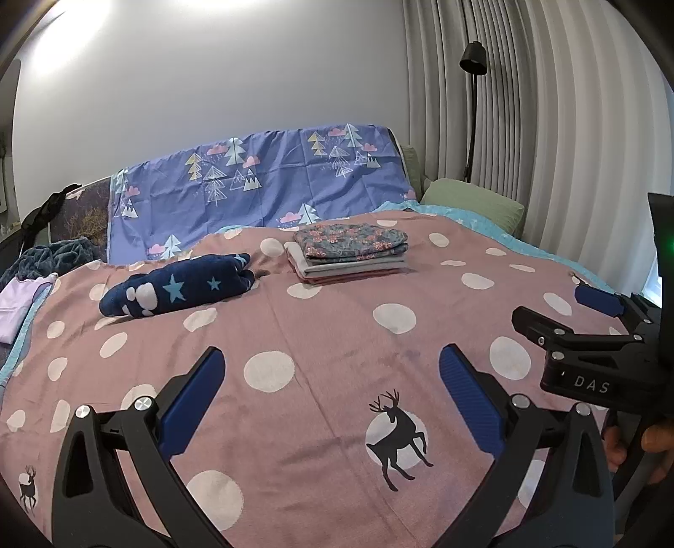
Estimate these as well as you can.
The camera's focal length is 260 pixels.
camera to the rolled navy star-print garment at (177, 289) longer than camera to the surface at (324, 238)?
no

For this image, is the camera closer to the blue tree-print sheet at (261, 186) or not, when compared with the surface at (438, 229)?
no

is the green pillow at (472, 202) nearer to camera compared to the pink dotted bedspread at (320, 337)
no

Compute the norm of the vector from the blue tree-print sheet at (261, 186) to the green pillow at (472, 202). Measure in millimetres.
It's about 936 millimetres.

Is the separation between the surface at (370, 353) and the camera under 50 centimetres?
yes

